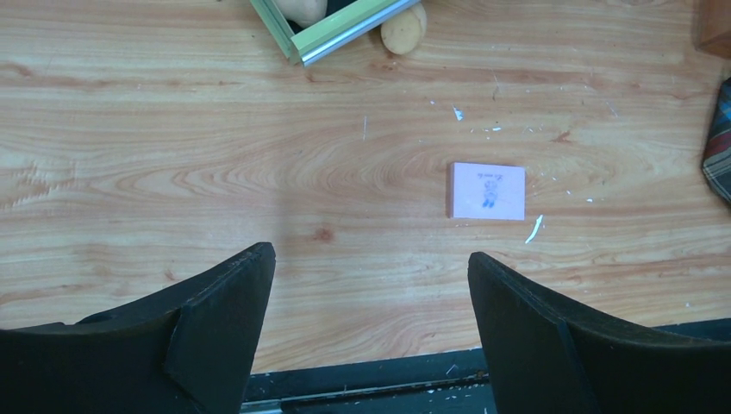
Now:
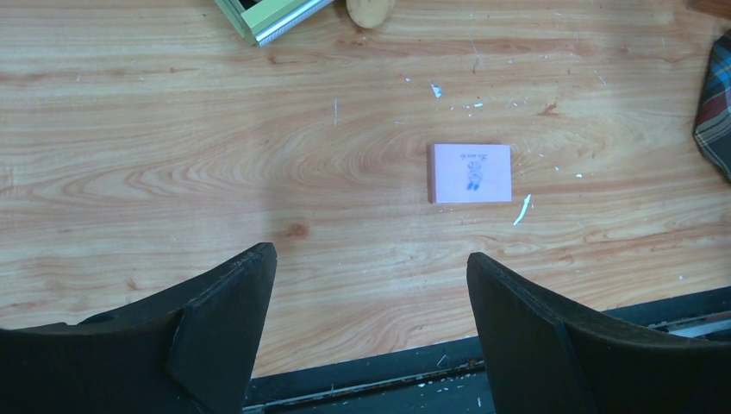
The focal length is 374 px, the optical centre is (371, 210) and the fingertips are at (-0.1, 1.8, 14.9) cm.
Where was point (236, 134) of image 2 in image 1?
[273, 144]
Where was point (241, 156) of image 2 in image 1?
[276, 163]
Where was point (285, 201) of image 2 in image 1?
[314, 207]
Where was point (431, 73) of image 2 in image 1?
[454, 98]
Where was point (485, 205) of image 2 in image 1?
[499, 223]
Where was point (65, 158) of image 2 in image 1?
[121, 156]
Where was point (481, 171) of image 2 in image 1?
[496, 190]
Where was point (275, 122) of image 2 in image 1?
[309, 135]
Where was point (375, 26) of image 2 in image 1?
[405, 52]
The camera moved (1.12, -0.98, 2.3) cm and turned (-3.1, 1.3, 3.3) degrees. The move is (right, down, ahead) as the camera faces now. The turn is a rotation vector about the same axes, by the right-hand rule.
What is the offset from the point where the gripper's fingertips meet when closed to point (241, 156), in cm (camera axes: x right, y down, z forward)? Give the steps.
In image 1: (276, 163)
Lens distortion: small
Corrected for the turn = (276, 163) rotated by (3.1, -1.3, -3.3) degrees = (263, 148)
Parallax in x = 263 - 241 = 22 px
Pixels from centre = 263 - 371 = -108 px
Depth = (focal length · move right - pixels from centre · move ahead) / parallax = (374 · 1.12 - (-108) · 2.3) / 22 = (418.88 - (-248.4)) / 22 = 667.28 / 22 = 30.3 cm
Right of the camera = (x - centre x) · depth / focal length = (241 - 371) · 30.3 / 374 = -10.5 cm
Down from the camera = (y - centre y) · depth / focal length = (156 - 210) · 30.3 / 374 = -4.4 cm
Offset = (right, down, depth) - fingertips = (-10.5, -4.4, 30.3) - (-0.1, 1.8, 14.9) = (-10.4, -6.2, 15.4) cm
Between the fingers? no
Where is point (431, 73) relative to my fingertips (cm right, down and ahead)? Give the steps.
In image 1: (454, 98)
Lens distortion: small
Corrected for the turn = (454, 98) rotated by (3.1, -1.3, -3.3) degrees = (439, 72)
Parallax in x = 439 - 431 = 8 px, too small to triangulate
Depth by eye ≈ 33.2 cm
Right of the camera = (x - centre x) · depth / focal length = (431 - 371) · 33.2 / 374 = 5.3 cm
Down from the camera = (y - centre y) · depth / focal length = (73 - 210) · 33.2 / 374 = -12.2 cm
Offset = (right, down, depth) - fingertips = (5.3, -12.2, 33.2) - (-0.1, 1.8, 14.9) = (5.4, -14.0, 18.3) cm
Between the fingers? no
